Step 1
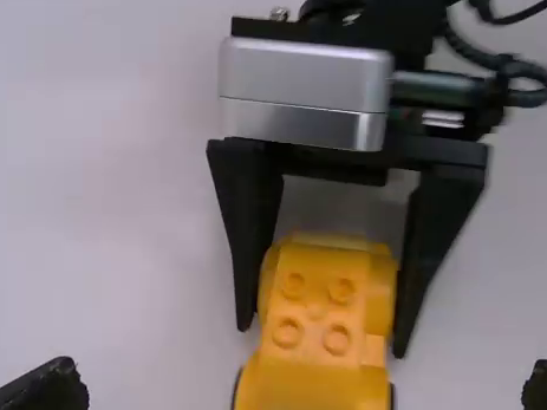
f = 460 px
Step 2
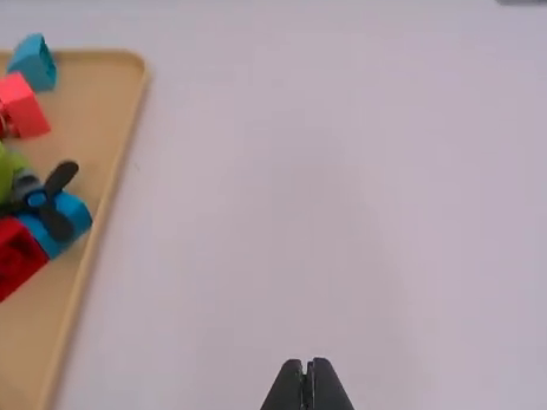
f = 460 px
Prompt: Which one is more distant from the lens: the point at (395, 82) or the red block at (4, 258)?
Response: The point at (395, 82), it's more distant.

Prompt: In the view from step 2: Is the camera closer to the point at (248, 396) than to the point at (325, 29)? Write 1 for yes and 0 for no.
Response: 1

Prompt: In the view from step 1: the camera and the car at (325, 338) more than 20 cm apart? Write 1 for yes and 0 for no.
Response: 0

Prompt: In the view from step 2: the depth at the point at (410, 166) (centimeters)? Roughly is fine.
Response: Somewhere near 30 cm.

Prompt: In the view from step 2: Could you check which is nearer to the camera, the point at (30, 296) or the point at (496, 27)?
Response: Going with the point at (30, 296).

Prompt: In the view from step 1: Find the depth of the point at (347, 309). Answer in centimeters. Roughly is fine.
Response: Roughly 16 cm from the viewpoint.

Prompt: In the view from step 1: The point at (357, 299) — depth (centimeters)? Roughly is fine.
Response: About 17 cm.

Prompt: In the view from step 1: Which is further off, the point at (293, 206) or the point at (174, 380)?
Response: It would be the point at (293, 206).

